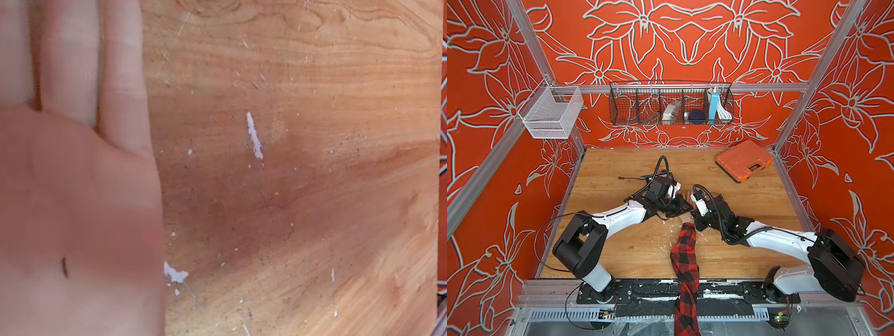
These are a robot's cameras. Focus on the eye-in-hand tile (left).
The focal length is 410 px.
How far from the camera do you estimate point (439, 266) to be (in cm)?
60.5

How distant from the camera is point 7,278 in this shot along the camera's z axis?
12.4cm

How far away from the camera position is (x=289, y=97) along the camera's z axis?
0.27 meters

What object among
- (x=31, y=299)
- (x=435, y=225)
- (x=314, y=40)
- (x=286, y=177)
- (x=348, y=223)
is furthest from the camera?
(x=435, y=225)

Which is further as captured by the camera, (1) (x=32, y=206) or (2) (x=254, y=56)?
(2) (x=254, y=56)

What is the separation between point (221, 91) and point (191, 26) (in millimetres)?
33

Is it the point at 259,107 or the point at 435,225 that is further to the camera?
the point at 435,225

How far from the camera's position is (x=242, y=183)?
0.800 ft

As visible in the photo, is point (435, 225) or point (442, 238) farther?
point (442, 238)

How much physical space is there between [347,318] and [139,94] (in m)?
0.27

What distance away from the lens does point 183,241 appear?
0.21m

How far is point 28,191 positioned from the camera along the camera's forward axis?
0.13m

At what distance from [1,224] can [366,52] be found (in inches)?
12.25

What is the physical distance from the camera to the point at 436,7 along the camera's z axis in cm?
47.5

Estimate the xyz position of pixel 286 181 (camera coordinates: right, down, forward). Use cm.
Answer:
(4.4, 0.9, 27.4)

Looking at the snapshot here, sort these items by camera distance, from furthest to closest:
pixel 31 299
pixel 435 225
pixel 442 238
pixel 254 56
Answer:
pixel 442 238
pixel 435 225
pixel 254 56
pixel 31 299

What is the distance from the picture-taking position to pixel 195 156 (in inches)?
8.60

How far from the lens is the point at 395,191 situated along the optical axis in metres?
0.41

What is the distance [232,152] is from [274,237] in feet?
0.21

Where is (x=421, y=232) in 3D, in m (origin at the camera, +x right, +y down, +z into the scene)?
(0.252, 0.074, 0.473)

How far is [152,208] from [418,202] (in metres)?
0.41

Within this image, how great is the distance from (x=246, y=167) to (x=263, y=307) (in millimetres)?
87

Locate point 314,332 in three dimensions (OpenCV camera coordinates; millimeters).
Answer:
(72, 121, 301)
